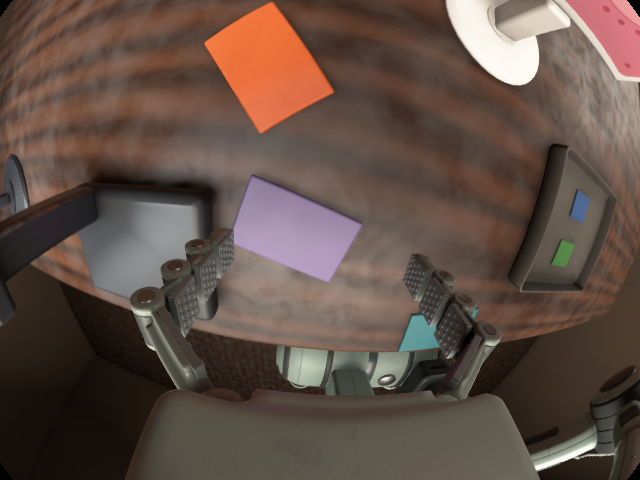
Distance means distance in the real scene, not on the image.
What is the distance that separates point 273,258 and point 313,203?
61 millimetres

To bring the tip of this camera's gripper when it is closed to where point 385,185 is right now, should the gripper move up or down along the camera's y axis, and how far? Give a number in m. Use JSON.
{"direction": "up", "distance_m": 0.056}

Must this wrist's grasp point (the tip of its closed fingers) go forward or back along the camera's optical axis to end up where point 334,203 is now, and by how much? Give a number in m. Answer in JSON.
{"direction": "forward", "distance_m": 0.040}

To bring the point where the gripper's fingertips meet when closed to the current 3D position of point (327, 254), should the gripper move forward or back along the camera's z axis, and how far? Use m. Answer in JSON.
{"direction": "forward", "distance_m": 0.053}

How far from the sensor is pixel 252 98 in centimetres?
14.9

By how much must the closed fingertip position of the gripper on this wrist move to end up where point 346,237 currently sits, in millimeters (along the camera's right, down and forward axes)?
(20, -13, 47)

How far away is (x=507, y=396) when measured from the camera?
1686 millimetres

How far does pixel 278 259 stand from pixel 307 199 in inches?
2.34

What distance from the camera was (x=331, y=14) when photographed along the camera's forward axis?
4.87 inches

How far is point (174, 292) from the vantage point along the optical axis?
7.8cm

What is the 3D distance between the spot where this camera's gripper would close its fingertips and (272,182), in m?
0.074

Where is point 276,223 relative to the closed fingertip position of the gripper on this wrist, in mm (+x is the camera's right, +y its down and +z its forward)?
(-38, -24, 41)

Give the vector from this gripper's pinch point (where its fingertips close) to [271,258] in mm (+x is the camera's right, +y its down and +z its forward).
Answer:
(-45, 5, 54)

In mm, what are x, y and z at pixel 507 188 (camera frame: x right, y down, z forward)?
(192, -53, 183)

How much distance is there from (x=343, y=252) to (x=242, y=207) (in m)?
0.093

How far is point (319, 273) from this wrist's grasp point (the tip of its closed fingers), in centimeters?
6.4

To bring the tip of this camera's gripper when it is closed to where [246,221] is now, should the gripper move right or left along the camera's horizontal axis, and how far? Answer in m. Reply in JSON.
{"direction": "left", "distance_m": 0.063}

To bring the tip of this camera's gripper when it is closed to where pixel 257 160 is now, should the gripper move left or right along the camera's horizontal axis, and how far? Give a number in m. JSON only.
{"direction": "left", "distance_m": 0.051}

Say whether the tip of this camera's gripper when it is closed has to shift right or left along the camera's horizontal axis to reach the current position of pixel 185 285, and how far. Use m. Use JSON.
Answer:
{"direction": "left", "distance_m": 0.057}

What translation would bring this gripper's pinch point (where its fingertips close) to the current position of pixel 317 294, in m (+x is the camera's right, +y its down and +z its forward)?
(-0.005, 0.042, 0.077)
